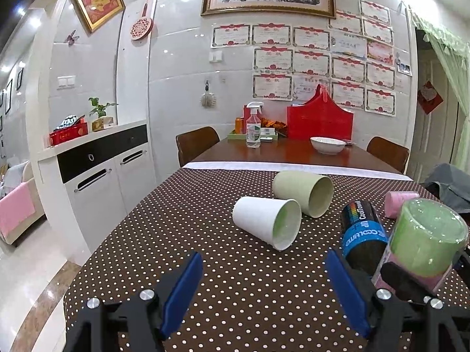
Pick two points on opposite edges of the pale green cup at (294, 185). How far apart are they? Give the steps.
Actual span ≈ 12.2 cm
Edges: (275, 176), (330, 202)
Apparent span = sqrt((330 - 275)^2 + (202 - 176)^2) = 61 px
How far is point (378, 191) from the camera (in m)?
0.488
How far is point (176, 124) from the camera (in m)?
1.361
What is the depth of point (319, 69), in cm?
115.1
